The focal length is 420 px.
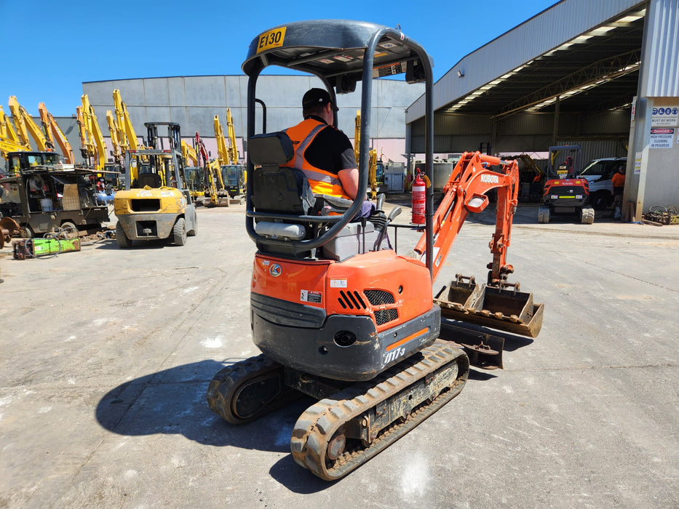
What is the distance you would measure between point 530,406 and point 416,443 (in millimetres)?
1171

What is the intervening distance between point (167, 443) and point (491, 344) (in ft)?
10.2

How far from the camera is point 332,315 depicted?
2795 mm

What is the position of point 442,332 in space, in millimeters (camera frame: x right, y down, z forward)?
(1165, 882, 4773)

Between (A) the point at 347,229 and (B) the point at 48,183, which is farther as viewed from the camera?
(B) the point at 48,183

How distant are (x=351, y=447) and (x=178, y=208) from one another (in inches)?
389

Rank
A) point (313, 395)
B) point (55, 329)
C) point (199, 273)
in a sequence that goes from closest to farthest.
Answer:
point (313, 395), point (55, 329), point (199, 273)

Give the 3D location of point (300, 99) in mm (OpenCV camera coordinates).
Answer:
(-3735, -14699, 40250)

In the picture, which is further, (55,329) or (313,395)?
(55,329)

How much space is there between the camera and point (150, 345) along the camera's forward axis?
16.7 feet

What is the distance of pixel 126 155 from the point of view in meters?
11.7

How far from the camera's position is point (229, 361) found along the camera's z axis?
180 inches

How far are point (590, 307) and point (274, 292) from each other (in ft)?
16.9

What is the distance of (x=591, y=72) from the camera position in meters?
21.5

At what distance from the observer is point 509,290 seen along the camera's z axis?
529cm

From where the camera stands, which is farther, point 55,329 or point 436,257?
point 55,329

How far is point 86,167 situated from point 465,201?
62.0 feet

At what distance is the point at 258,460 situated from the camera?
2.98 metres

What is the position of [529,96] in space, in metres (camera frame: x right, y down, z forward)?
(12.32, -10.27, 27.47)

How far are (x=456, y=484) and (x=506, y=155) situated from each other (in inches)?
1467

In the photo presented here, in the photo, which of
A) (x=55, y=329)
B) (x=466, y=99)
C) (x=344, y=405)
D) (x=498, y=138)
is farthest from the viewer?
(x=498, y=138)

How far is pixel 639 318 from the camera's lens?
5617mm

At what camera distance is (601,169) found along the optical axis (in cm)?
1816
